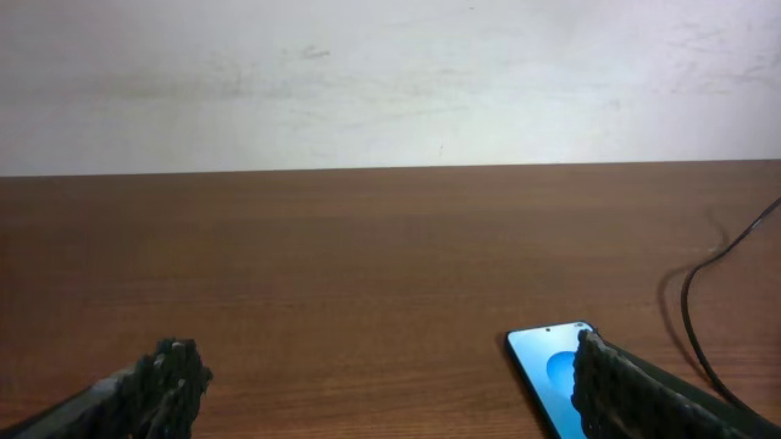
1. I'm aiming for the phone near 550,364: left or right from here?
right
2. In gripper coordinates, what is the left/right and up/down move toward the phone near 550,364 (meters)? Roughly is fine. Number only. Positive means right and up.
0.12, -0.15
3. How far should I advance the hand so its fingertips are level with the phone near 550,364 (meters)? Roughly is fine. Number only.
0.14
